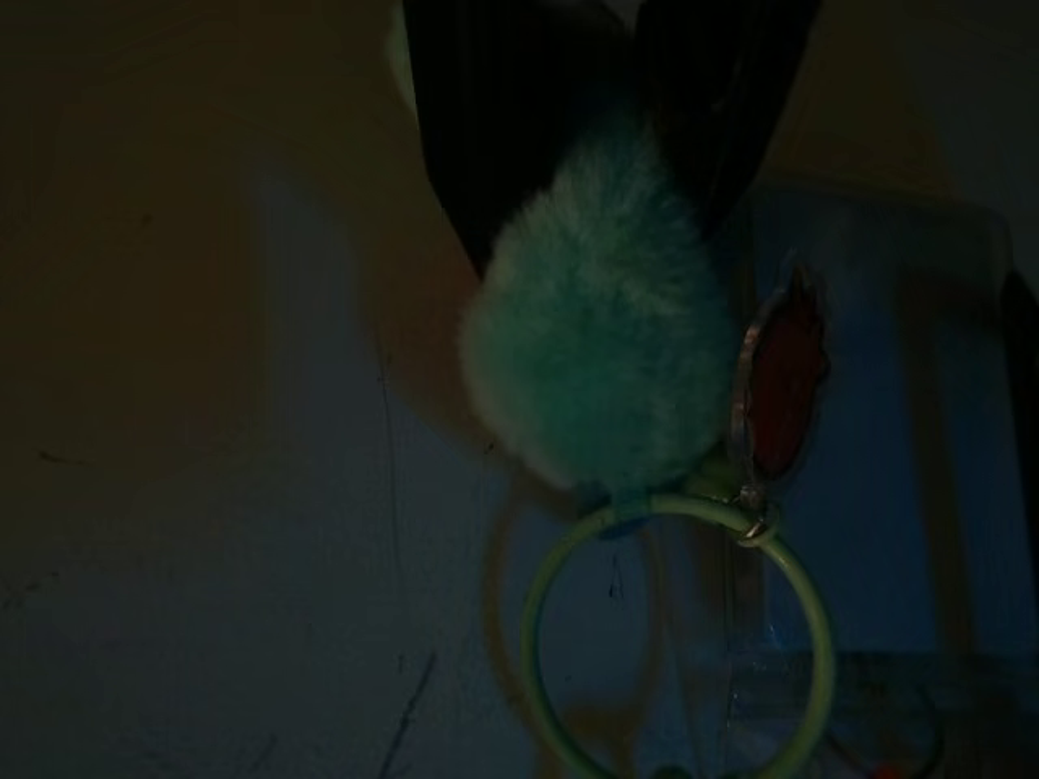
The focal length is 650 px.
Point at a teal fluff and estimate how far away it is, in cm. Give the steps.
Position in the image: (601, 344)
Edges: (537, 195), (657, 486)
Size in pixels = √((657 − 537)² + (486 − 195)²) = 315 px
Physical size ≈ 3.8 cm
Distance from the camera = focal length × physical size ÷ size in pixels = 650 × 3.8 ÷ 315 = 7.8 cm
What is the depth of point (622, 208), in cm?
7.2
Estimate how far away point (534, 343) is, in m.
0.078
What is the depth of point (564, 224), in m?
0.074
